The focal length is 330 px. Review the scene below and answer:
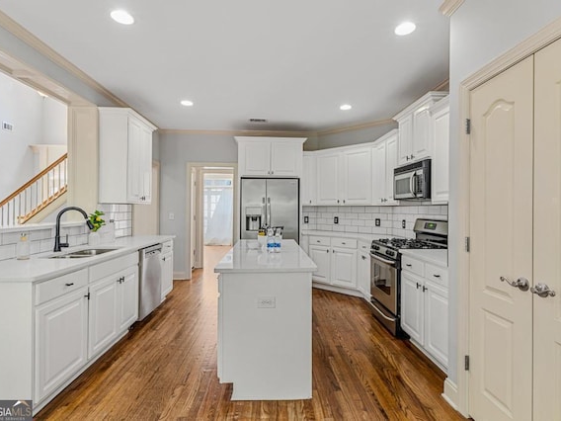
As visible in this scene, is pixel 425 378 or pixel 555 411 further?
pixel 425 378

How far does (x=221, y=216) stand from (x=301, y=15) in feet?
31.3

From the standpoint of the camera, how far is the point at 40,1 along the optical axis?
7.38 ft

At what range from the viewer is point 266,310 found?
2.25 metres

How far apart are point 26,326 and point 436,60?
3.77 meters

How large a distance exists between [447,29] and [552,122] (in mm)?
1458

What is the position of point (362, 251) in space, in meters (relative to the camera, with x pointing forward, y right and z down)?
(4.62, 1.16, 0.58)

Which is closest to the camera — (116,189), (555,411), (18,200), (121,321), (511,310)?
(555,411)

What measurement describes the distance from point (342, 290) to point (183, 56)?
3.78m

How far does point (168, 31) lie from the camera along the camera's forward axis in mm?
2604

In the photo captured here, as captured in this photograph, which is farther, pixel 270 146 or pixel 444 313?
pixel 270 146

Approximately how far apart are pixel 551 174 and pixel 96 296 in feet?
10.2

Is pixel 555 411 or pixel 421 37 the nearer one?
pixel 555 411

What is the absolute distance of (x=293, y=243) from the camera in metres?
3.73

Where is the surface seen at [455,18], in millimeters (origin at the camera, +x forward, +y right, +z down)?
(2199, 1179, -1290)

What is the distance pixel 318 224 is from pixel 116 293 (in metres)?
3.53

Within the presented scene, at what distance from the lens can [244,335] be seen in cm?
223

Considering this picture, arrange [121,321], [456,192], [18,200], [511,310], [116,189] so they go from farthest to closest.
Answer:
[18,200], [116,189], [121,321], [456,192], [511,310]

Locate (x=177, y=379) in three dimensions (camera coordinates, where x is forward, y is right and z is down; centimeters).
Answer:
(251, -78, 128)

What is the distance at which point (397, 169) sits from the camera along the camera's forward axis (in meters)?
3.96

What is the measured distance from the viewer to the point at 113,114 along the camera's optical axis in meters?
3.81

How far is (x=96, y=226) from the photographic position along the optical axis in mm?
3541

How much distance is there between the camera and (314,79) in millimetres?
3541
